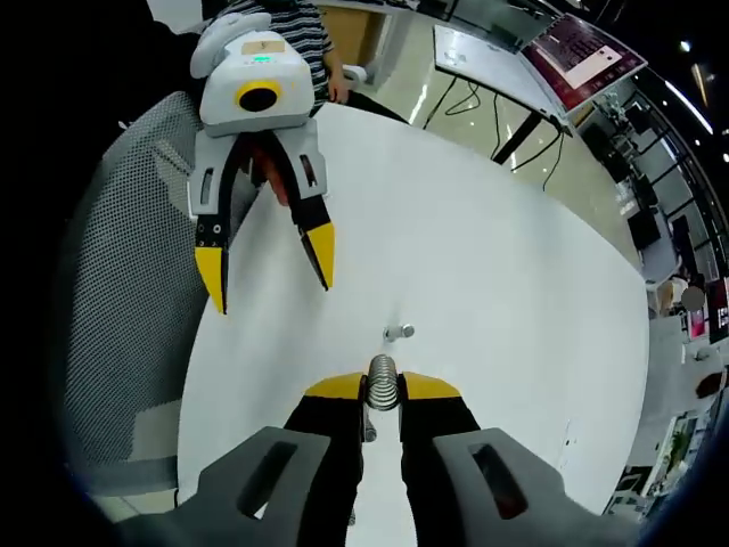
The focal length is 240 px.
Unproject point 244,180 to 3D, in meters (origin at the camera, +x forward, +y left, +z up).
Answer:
(0.255, 0.161, 0.112)

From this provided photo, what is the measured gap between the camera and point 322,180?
16.8 centimetres

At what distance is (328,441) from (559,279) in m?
0.44

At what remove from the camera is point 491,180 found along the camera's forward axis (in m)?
0.37

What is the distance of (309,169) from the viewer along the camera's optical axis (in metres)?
0.17

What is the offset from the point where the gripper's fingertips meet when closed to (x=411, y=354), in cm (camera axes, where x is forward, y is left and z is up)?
(12.1, -3.7, -2.8)

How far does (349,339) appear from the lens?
240 millimetres

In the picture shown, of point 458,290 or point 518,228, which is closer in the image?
point 458,290

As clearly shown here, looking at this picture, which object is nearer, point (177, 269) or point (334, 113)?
point (177, 269)

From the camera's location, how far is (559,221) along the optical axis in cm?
38.7

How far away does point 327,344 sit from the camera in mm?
234

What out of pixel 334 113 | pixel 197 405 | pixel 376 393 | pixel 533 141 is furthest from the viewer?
pixel 533 141

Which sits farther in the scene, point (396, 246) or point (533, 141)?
point (533, 141)

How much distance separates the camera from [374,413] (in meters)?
0.22

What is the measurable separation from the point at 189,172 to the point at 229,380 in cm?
21.9

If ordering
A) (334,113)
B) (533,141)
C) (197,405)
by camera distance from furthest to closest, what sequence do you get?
(533,141)
(334,113)
(197,405)

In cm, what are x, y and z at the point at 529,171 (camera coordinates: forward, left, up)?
(160.9, -131.0, 83.9)

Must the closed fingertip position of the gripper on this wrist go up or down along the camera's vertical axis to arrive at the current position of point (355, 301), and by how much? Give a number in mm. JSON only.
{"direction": "up", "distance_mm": 30}

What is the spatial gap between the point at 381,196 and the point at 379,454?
0.31 meters

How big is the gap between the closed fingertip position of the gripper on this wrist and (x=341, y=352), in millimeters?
116

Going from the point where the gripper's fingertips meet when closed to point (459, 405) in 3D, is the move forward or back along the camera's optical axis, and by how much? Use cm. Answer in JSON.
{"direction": "back", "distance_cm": 5.1}

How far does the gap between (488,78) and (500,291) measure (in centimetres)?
33.7

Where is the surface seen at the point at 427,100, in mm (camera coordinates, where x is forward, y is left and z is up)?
(1727, -481, 1512)

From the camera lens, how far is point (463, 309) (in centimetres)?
27.6

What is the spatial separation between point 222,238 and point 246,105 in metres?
0.09

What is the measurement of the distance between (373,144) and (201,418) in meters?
0.43

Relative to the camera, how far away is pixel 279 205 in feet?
0.90
